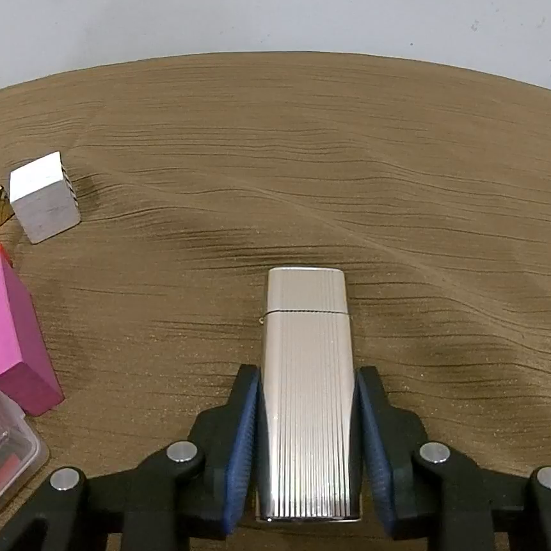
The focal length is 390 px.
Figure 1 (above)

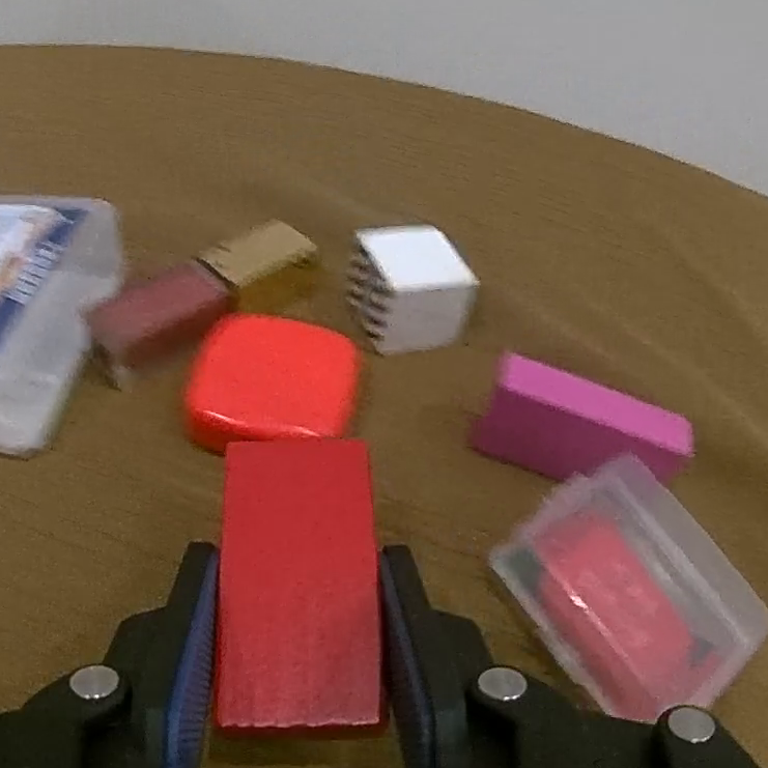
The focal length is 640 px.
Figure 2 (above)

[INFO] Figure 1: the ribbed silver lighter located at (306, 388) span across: 2.6cm
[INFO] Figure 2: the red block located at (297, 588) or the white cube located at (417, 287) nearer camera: the red block
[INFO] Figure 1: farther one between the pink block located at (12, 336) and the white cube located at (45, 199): the white cube
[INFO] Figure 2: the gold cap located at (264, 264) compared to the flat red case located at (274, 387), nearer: the flat red case
